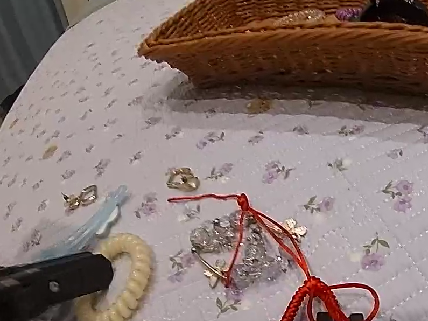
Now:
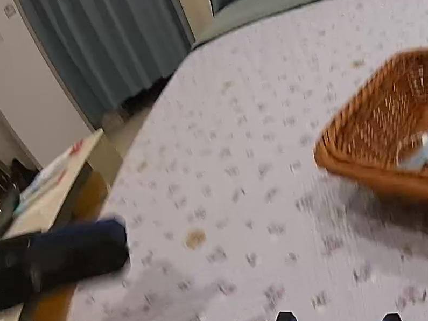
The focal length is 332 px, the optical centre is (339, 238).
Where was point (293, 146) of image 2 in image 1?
[134, 70]
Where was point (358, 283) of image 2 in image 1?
[168, 140]
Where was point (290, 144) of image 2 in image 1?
[132, 70]
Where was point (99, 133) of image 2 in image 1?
out of view
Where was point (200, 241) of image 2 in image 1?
[52, 152]
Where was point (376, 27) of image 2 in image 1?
out of view
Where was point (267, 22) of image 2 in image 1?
out of view
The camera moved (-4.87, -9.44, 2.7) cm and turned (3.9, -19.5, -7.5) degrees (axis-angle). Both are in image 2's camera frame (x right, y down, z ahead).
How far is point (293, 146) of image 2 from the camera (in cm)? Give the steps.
Match in image 1: (134, 70)
Lens distortion: too large to triangulate
Depth ≈ 32.7 cm
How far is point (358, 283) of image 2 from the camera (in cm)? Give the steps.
Match in image 1: (168, 140)
Lens distortion: too large to triangulate
Depth ≈ 21.2 cm
